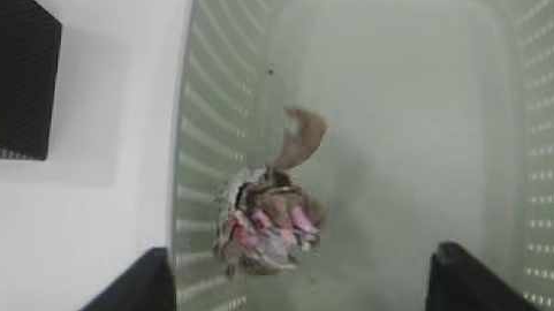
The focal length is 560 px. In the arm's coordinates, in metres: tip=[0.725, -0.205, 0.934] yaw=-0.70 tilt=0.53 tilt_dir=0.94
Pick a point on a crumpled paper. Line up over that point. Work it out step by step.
Crumpled paper: pixel (267, 224)
Spot straight below the gripper: (305, 229)
Gap right in the picture ≈ -0.015 m
Gap up in the picture ≈ 0.004 m
Picture right, in the arm's axes = (cos(yaw), sin(yaw)) = (cos(-0.70), sin(-0.70)) = (0.765, -0.644)
Picture up, in the arm's axes = (-sin(yaw), cos(yaw)) = (0.644, 0.765)
Move = gap right · picture right + gap up · picture up = -0.015 · (0.765, -0.644) + 0.004 · (0.644, 0.765) = (-0.009, 0.013) m
New position = tip + move = (0.725, -0.205) + (-0.009, 0.013) = (0.716, -0.192) m
Distance to move = √((-0.009)² + 0.013²) = 0.016 m
Lined up before the move (within 0.02 m)? 0.016 < 0.02, so yes
